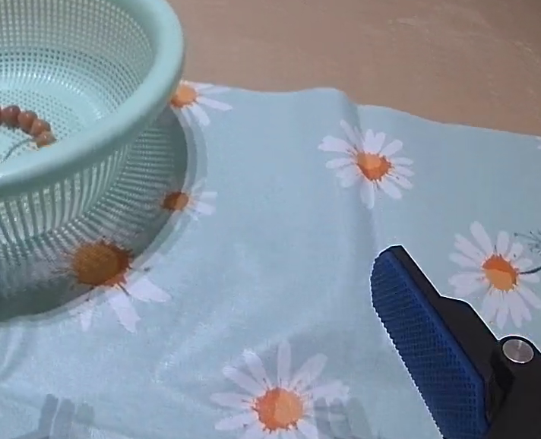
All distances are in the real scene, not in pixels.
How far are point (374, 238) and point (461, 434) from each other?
6.24 inches

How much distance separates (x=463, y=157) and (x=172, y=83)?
0.193 metres

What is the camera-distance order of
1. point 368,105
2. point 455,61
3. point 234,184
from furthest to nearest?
point 455,61, point 368,105, point 234,184

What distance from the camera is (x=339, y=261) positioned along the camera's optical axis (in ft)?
0.733

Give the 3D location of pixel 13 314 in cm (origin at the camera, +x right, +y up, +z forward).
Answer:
(-10.8, -4.6, 17.9)

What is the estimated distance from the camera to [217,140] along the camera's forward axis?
0.266 meters

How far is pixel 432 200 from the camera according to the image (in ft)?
0.833

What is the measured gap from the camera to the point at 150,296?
200 mm

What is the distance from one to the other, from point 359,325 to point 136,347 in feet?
0.314

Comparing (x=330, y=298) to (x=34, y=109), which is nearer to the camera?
(x=330, y=298)

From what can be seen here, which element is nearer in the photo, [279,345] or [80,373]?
[80,373]

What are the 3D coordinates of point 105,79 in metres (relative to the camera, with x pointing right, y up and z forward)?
(-0.103, 0.087, 0.272)

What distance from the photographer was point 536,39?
18.14 inches

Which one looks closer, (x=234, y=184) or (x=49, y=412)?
(x=49, y=412)

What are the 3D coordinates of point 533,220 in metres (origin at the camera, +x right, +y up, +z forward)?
(0.161, -0.009, 0.255)

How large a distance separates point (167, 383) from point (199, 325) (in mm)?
29

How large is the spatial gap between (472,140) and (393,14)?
0.193 metres

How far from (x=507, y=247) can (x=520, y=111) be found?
0.512 ft

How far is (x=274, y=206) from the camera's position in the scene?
240 mm

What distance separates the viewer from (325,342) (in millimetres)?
199

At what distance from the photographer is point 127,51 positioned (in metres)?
0.250

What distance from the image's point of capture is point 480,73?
0.371 metres

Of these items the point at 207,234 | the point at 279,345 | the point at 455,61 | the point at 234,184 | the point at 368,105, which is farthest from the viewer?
the point at 455,61
